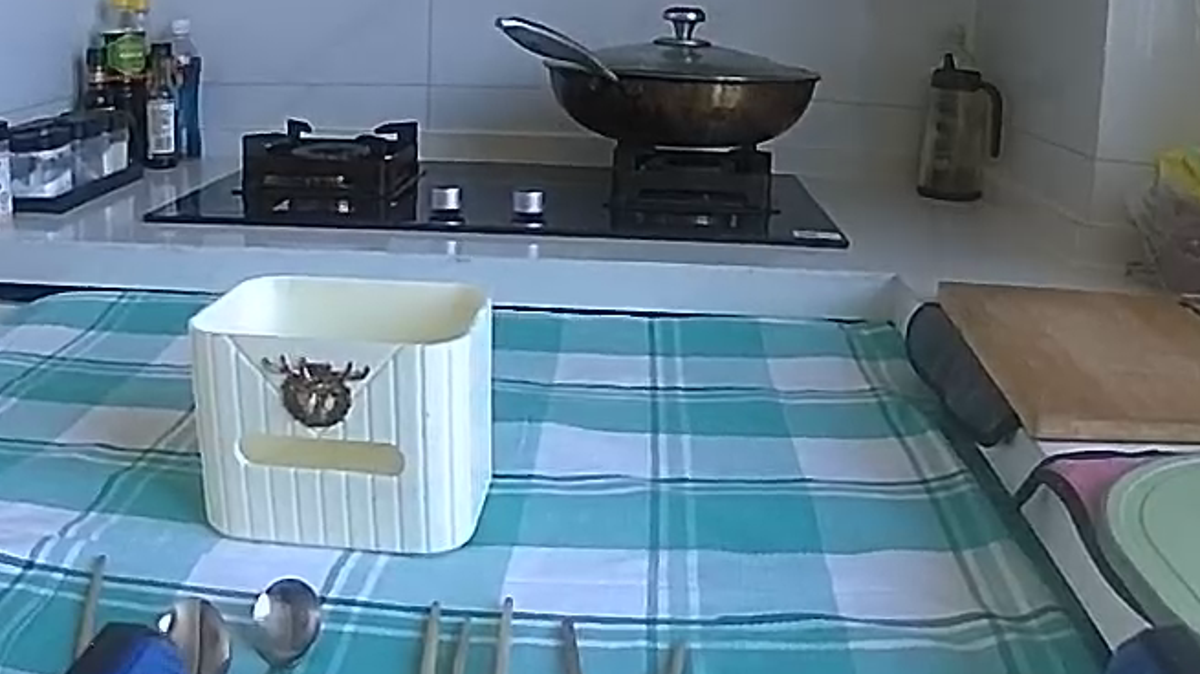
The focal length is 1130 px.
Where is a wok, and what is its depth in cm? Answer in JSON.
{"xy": [654, 94], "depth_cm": 119.6}
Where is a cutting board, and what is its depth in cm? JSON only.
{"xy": [1122, 365], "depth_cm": 73.9}
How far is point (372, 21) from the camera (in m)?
1.568
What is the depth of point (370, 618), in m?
0.549
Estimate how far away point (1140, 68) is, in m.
1.089
